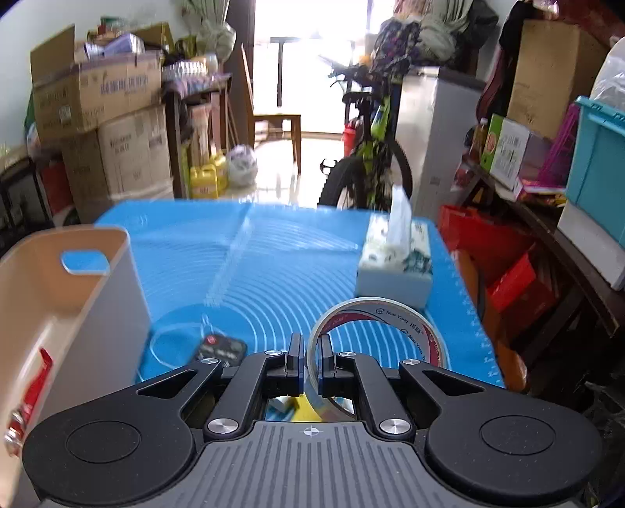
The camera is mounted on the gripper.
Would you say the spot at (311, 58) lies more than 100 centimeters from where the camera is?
Yep.
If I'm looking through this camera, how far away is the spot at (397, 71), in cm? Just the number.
107.4
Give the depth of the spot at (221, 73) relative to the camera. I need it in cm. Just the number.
149.1
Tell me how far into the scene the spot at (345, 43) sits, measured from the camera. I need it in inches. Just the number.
88.1
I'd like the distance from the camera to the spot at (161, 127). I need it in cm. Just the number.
97.5
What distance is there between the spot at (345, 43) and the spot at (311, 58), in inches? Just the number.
15.1
